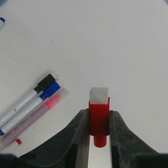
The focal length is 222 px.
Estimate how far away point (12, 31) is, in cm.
31.1
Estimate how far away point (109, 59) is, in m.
0.390
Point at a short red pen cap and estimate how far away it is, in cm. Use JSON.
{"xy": [99, 110], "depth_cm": 13.8}
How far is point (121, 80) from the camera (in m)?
0.399
